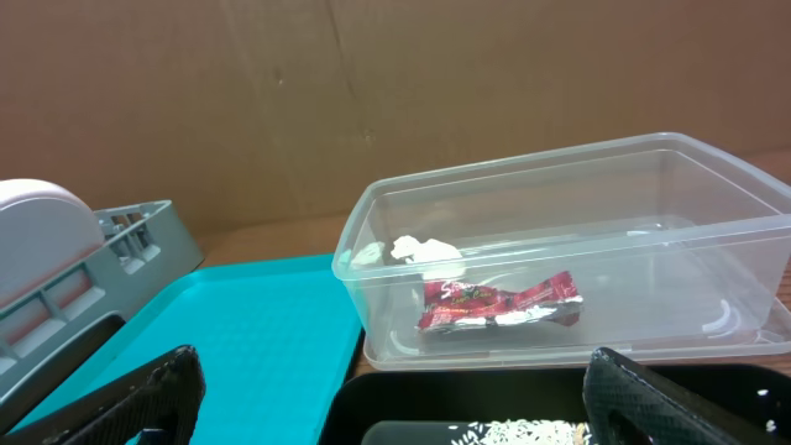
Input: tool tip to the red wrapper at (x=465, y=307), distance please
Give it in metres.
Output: 0.234 meters.
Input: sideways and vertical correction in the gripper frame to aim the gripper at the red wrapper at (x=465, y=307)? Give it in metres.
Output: Move 0.057 meters to the right and 0.124 meters down.
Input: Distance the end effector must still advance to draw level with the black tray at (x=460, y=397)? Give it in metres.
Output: Close to 0.126 meters.
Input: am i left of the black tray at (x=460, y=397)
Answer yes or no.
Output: Yes
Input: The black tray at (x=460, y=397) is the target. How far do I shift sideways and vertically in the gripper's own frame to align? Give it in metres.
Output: The sideways and vertical offset from the gripper's axis to the black tray at (x=460, y=397) is 0.046 meters to the right and 0.151 meters down.
